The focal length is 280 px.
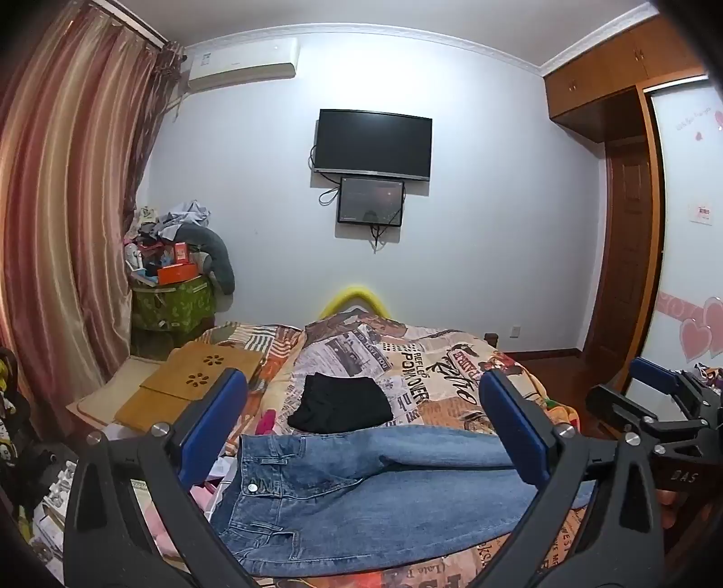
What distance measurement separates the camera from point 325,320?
3.588ft

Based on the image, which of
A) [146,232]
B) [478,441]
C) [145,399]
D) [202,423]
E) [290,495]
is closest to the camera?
[202,423]

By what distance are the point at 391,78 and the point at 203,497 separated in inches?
88.86

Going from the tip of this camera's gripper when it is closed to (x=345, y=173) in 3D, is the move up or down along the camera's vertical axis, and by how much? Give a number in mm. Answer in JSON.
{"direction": "up", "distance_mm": 764}

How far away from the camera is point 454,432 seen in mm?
495

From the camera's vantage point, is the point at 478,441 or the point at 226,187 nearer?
the point at 478,441

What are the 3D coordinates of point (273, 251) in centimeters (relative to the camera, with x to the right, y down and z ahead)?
(-58.8, -26.5, 174.8)

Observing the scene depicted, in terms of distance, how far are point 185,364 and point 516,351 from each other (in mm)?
2264

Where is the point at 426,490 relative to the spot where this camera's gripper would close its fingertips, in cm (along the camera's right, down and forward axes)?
(9.6, 26.2, 19.9)

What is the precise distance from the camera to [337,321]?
1.067 m

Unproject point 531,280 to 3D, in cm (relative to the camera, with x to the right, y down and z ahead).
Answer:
(130.2, -9.2, 186.8)

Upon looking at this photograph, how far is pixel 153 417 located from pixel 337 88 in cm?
199.7

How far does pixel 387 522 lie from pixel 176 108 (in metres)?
2.561

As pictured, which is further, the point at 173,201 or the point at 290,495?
the point at 173,201

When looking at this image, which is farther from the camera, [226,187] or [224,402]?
[226,187]

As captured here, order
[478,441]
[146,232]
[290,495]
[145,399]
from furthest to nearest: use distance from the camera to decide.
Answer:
[146,232] > [145,399] > [478,441] > [290,495]

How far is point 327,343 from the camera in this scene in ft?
3.185

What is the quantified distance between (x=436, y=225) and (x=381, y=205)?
0.399 meters

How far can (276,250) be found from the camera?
1.748m

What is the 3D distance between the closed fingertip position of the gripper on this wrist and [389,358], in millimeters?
810

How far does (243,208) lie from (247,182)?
18.3cm

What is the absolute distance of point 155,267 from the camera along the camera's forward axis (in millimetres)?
1319

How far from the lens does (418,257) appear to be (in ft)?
5.893

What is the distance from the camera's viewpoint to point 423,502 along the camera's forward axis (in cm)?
30.5

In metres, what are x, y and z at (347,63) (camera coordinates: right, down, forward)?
(-0.105, -1.590, 1.450)

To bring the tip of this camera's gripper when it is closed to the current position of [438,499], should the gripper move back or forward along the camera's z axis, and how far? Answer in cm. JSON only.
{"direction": "forward", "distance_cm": 17.7}

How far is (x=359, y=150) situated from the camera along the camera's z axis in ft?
5.121
